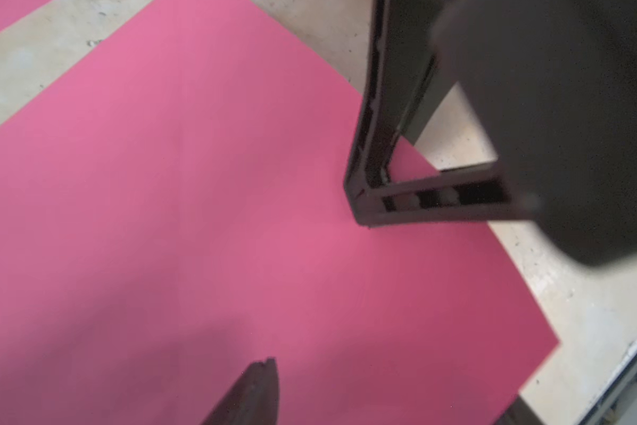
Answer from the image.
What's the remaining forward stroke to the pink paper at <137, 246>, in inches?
1.5 in
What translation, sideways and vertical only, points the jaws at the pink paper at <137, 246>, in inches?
3.0 in to the left, then 0.3 in up
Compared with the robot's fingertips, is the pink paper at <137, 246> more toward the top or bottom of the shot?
top
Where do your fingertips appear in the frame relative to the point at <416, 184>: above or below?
below
